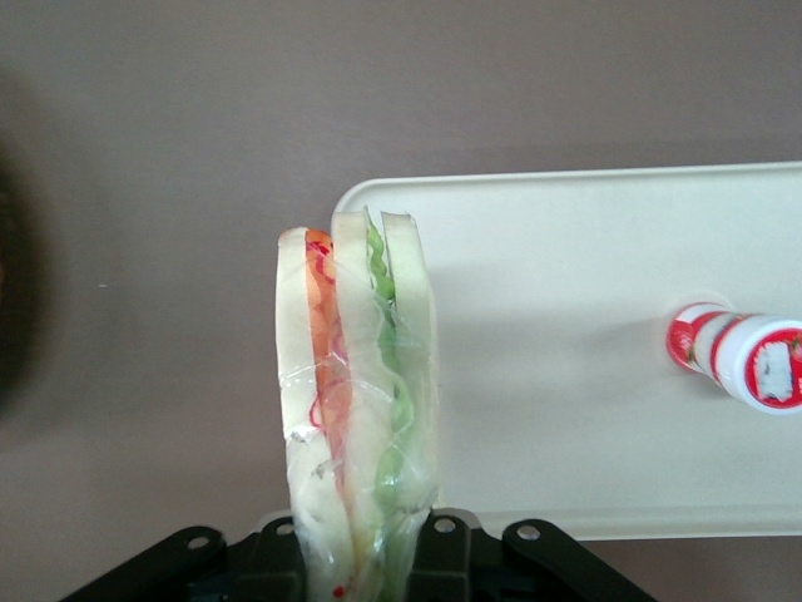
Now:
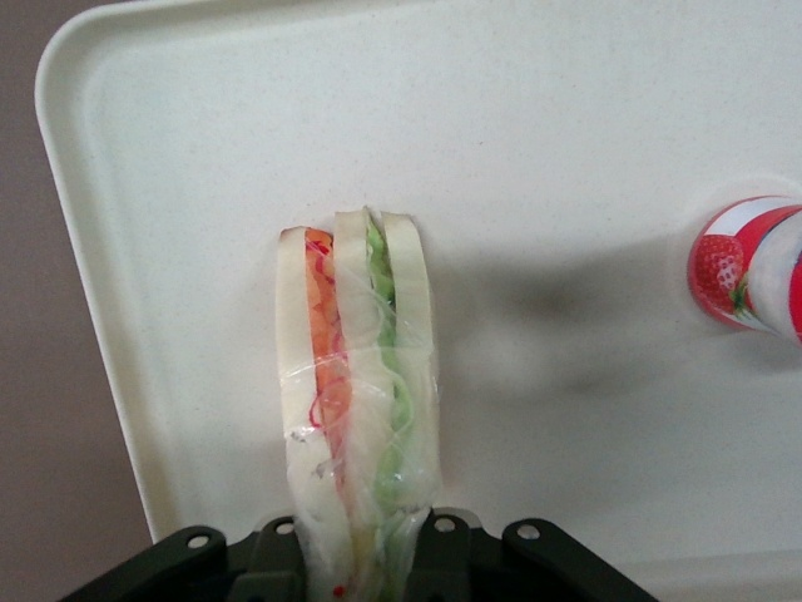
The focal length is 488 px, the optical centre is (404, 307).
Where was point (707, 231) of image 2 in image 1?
[676, 318]
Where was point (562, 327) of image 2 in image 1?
[596, 361]
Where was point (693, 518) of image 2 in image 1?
[663, 480]
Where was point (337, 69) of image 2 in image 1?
[491, 213]
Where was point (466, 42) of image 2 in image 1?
[560, 207]
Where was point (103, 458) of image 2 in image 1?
hidden
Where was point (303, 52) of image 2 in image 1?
[475, 203]
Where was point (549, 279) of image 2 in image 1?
[592, 333]
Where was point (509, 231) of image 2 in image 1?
[573, 305]
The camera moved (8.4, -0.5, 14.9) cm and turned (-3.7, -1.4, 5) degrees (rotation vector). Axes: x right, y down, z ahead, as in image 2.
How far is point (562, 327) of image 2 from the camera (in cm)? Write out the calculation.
In image 1: (596, 361)
Lens distortion: small
Without the rotation = (596, 361) rotated by (3.7, 1.4, -5) degrees = (612, 312)
Shift in x = 612 − 562 = 50 px
Pixels from centre = 612 − 404 = 208 px
Depth = (focal length × move right − pixels from centre × move ahead) / shift = (488 × 8.4 − 208 × 14.9) / 50 = (4099.2 − 3099.2) / 50 = 1000 / 50 = 20.0 cm
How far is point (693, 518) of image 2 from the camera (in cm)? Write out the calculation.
In image 1: (663, 480)
Lens distortion: small
Without the rotation = (663, 480) rotated by (3.7, 1.4, -5) degrees = (686, 424)
Shift in y = 424 − 518 = -94 px
Pixels from centre = 424 − 307 = 117 px
Depth = (focal length × move down − pixels from centre × move ahead) / shift = (488 × (-0.5) − 117 × 14.9) / (-94) = (-244 − 1743.3) / (-94) = -1987.3 / (-94) = 21.1 cm
